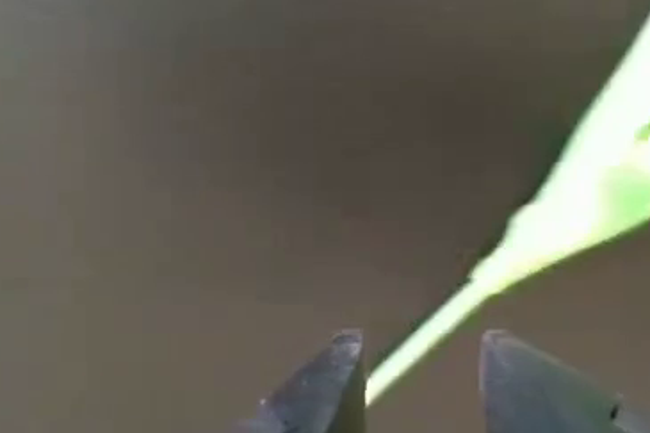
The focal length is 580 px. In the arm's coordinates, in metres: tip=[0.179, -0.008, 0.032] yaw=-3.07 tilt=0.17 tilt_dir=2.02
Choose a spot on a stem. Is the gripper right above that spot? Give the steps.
Stem: pixel (471, 296)
Going straight down, the gripper lands at: (412, 246)
Offset right in the picture ≈ 0.017 m
Offset up in the picture ≈ -0.016 m
Picture right, in the arm's axes = (cos(yaw), sin(yaw)) = (cos(-3.07), sin(-3.07)) = (-0.997, -0.072)
Picture up, in the arm's axes = (-sin(yaw), cos(yaw)) = (0.072, -0.997)
Move = offset right × picture right + offset up × picture up = 0.017 × (-0.997, -0.072) + (-0.016) × (0.072, -0.997) = (-0.018, 0.015) m
Target = tip + move = (0.179, -0.008) + (-0.018, 0.015) = (0.161, 0.007) m
Length of the move = √((-0.018)² + 0.015²) = 0.023 m
Lined up (within 0.02 m)? 0.023 ≥ 0.02, so no
